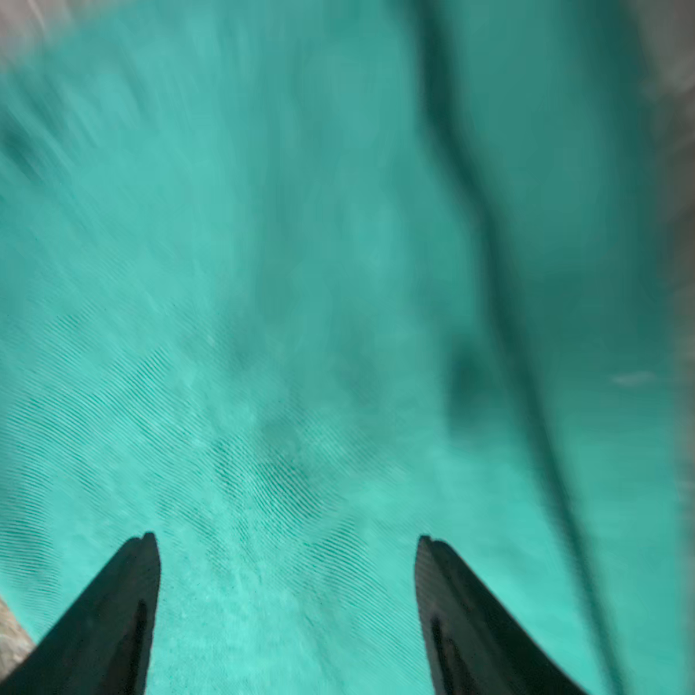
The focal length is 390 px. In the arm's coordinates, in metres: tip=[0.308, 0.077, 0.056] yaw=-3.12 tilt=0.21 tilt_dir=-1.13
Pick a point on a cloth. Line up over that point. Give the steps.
Cloth: pixel (247, 293)
Going straight down, the gripper lands at: (306, 460)
Offset right in the image ≈ -0.018 m
Offset up in the image ≈ 0.054 m
Image right, in the arm's axes = (cos(yaw), sin(yaw)) = (cos(-3.12), sin(-3.12)) = (-1.000, -0.022)
Image up, in the arm's axes = (-sin(yaw), cos(yaw)) = (0.022, -1.000)
Move = offset right × image right + offset up × image up = -0.018 × (-1.000, -0.022) + 0.054 × (0.022, -1.000) = (0.019, -0.054) m
New position = tip + move = (0.308, 0.077) + (0.019, -0.054) = (0.327, 0.023) m
Length of the move = √(0.019² + (-0.054)²) = 0.057 m
Lined up before the move (within 0.02 m)? 0.057 ≥ 0.02, so no
